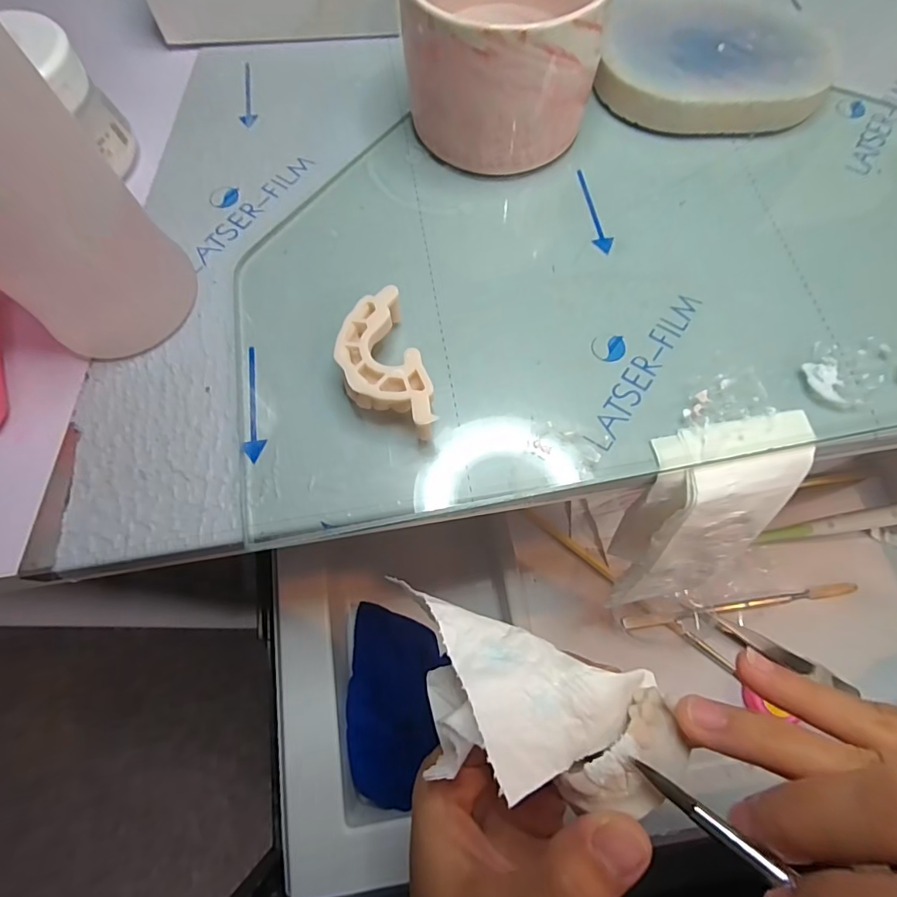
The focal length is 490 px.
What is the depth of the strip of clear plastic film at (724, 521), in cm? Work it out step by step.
Edge pixels: (778, 413), (615, 608)
Actual size ≈ 10.9 cm
Size in the image = √((778 − 615)² + (608 − 413)²) = 254 px
Depth = focal length × actual size / size in the image = 490 × 10.9 / 254 = 21.0 cm
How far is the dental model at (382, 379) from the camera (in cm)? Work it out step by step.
Edge pixels: (371, 295), (424, 441)
Actual size ≈ 5.6 cm
Size in the image = √((424 − 371)² + (441 − 295)²) = 155 px
Depth = focal length × actual size / size in the image = 490 × 5.6 / 155 = 17.7 cm
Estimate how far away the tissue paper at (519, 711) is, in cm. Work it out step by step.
Edge pixels: (388, 578), (678, 782)
Actual size ≈ 11.1 cm
Size in the image = √((678 − 388)² + (782 − 578)²) = 355 px
Depth = focal length × actual size / size in the image = 490 × 11.1 / 355 = 15.3 cm
